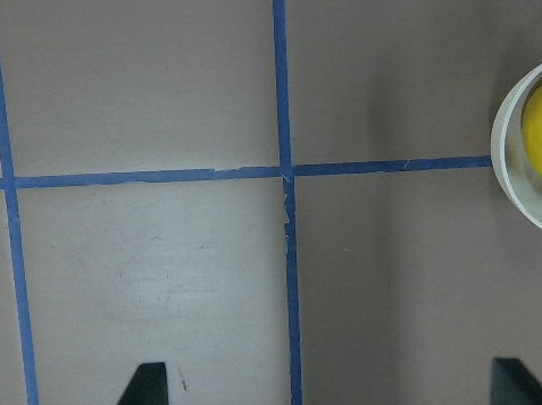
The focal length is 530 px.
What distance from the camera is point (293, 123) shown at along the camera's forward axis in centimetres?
44.9

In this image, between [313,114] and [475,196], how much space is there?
6.41 inches

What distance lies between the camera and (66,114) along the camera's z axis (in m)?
0.447

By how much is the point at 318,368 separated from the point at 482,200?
21.3 centimetres

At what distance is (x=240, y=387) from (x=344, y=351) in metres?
0.102

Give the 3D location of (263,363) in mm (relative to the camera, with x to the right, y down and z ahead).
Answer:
(-7, 148, 489)

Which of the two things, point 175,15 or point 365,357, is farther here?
point 365,357

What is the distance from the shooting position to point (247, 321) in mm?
482

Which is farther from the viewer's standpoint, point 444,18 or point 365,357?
point 365,357

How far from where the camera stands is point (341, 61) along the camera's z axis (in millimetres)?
440

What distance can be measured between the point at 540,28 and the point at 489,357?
0.299 m

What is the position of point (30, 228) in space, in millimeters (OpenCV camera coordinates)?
(-209, 23, 465)

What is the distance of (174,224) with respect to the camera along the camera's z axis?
46.5cm

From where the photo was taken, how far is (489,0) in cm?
43.3

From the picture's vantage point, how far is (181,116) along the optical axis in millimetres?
448

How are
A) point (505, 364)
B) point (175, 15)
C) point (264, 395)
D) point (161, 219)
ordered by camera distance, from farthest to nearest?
point (264, 395) → point (161, 219) → point (175, 15) → point (505, 364)

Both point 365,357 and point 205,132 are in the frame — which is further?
point 365,357

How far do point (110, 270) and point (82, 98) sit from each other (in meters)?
0.152

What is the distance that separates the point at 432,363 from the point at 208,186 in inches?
10.35

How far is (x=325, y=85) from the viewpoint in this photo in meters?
0.444

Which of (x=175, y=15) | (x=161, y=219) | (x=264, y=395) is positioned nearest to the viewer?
(x=175, y=15)

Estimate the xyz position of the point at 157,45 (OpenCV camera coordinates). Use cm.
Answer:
(-9.5, -13.1, 43.7)

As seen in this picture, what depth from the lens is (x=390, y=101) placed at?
447mm
